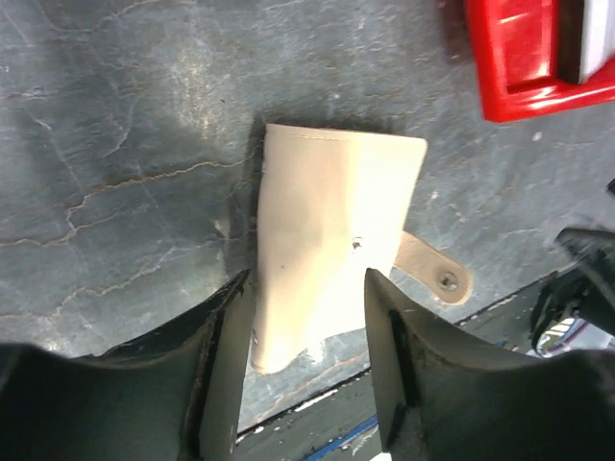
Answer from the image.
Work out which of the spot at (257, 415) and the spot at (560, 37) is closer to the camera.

The spot at (560, 37)

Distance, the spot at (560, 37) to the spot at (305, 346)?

16.3 centimeters

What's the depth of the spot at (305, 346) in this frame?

17.6 centimeters

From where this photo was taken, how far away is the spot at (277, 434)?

23.4 centimeters

